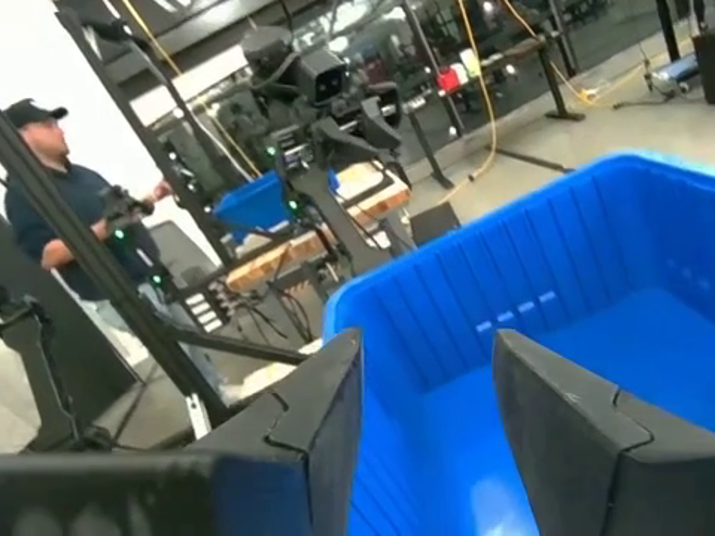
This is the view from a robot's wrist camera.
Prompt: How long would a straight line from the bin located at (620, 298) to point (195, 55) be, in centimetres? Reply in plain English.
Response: The Euclidean distance from the bin located at (620, 298) to point (195, 55) measures 441.6 centimetres.

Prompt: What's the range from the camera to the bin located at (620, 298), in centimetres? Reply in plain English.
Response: In this image, the depth of the bin located at (620, 298) is roughly 58.7 centimetres.

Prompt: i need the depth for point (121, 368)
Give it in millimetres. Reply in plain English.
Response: The z-distance from the camera to point (121, 368) is 3658 millimetres.

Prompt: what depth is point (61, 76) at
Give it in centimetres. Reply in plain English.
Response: The camera sees point (61, 76) at a depth of 309.6 centimetres.

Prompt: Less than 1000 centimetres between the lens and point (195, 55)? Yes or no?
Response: yes

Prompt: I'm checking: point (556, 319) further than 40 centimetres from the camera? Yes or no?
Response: yes

